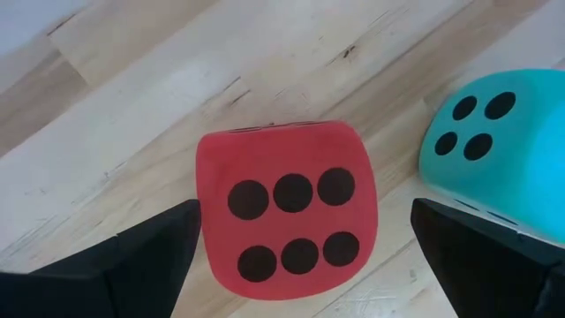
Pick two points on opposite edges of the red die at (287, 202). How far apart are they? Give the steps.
Real size ≈ 7.5 cm
Endpoints: (278, 126), (299, 296)
Apparent size = √((299 - 278)² + (296 - 126)²) = 171 px
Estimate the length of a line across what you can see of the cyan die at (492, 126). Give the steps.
Real size ≈ 8.4 cm
Endpoints: (492, 75), (492, 214)
Apparent size = 214 - 75 = 139 px
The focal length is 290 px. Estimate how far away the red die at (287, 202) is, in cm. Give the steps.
Distance = focal length · real size / apparent size = 290 · 7.5 / 171 = 12.7 cm
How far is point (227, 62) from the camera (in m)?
0.18
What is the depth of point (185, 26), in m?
0.17
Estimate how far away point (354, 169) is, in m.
0.12
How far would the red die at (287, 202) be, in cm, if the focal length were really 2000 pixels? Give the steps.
Distance = focal length · real size / apparent size = 2000 · 7.5 / 171 = 87.7 cm
